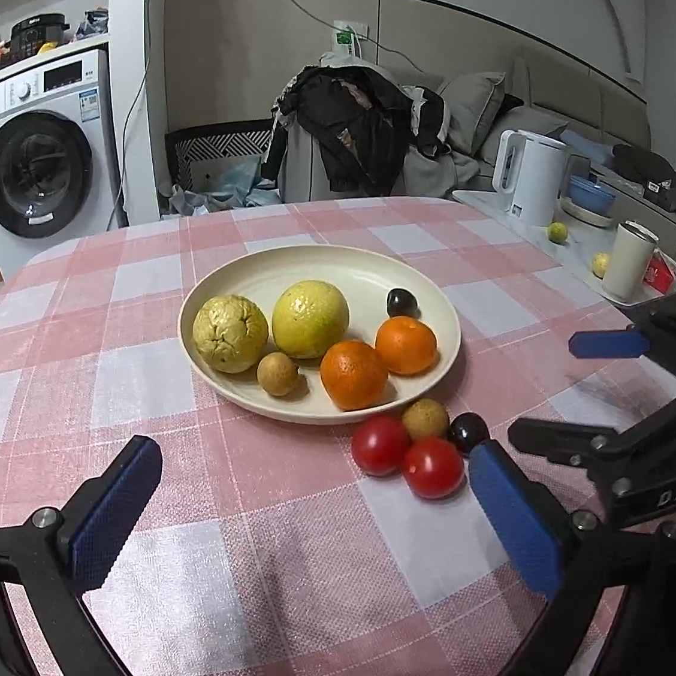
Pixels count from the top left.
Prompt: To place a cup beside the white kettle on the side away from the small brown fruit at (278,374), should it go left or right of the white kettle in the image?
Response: right

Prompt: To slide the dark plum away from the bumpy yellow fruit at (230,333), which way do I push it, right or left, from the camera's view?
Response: right

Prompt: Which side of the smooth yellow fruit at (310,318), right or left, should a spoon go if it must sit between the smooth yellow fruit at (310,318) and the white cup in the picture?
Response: right

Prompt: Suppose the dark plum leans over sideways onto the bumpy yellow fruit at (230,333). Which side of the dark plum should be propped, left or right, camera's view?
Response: left

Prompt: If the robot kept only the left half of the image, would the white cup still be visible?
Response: no

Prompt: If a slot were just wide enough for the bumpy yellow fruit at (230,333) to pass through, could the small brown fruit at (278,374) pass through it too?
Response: yes

